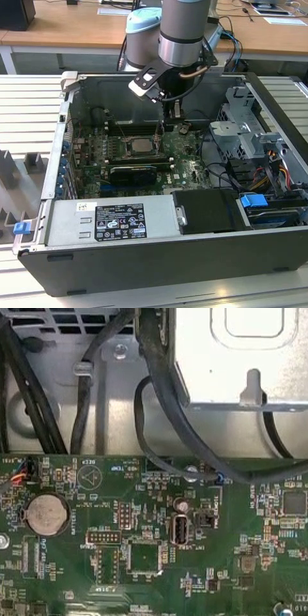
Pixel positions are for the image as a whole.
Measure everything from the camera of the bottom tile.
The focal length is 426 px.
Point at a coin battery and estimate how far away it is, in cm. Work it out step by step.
Location: (46, 515)
Opposite edges: (32, 499), (62, 529)
Size in pixels = √((62 − 32)² + (529 − 499)²) = 42 px
Physical size ≈ 2.0 cm
Distance from the camera = focal length × physical size / size in pixels = 426 × 2.0 / 42 = 20.3 cm
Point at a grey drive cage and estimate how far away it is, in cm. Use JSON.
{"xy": [252, 321], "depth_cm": 12.9}
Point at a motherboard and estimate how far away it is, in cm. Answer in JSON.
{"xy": [210, 556], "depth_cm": 21.1}
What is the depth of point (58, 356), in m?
0.231
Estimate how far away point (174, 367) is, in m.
0.132
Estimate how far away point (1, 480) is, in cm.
21.4
